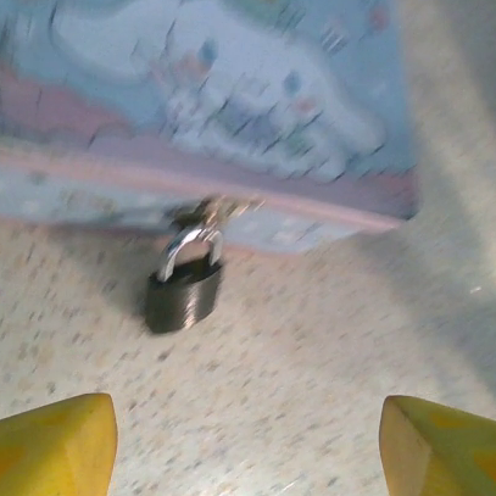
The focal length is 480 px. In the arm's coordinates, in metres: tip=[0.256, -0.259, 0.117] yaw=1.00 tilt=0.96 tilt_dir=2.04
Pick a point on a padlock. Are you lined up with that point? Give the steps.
Padlock: pixel (182, 295)
Where the gripper would land if it went straight down: (81, 408)
Gap right in the image ≈ 0.026 m
Gap up in the image ≈ 0.041 m
Image right, in the arm's axes = (cos(yaw), sin(yaw)) = (cos(1.00), sin(1.00)) = (0.540, 0.841)
Image up, in the arm's axes = (-sin(yaw), cos(yaw)) = (-0.841, 0.540)
Move = gap right * image right + gap up * image up = 0.026 * (0.540, 0.841) + 0.041 * (-0.841, 0.540) = (-0.020, 0.044) m
Goal = tip + move = (0.256, -0.259) + (-0.020, 0.044) = (0.236, -0.215) m
Length of the move = sqrt((-0.020)^2 + 0.044^2) = 0.048 m
Lined up (within 0.02 m)? 0.048 >= 0.02, so no
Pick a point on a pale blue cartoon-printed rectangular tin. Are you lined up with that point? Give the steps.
Pale blue cartoon-printed rectangular tin: pixel (120, 89)
Where the gripper would land if it went straight down: (81, 408)
Gap right in the image ≈ -0.022 m (measured in the arm's xy plane; from this camera angle, the point appears right of the landing spot)
Gap up in the image ≈ 0.084 m
Image right, in the arm's axes = (cos(yaw), sin(yaw)) = (cos(1.00), sin(1.00)) = (0.540, 0.841)
Image up, in the arm's axes = (-sin(yaw), cos(yaw)) = (-0.841, 0.540)
Move = gap right * image right + gap up * image up = -0.022 * (0.540, 0.841) + 0.084 * (-0.841, 0.540) = (-0.083, 0.027) m
Goal = tip + move = (0.256, -0.259) + (-0.083, 0.027) = (0.173, -0.232) m
Length of the move = sqrt((-0.083)^2 + 0.027^2) = 0.087 m
Lined up (within 0.02 m)? 0.087 >= 0.02, so no
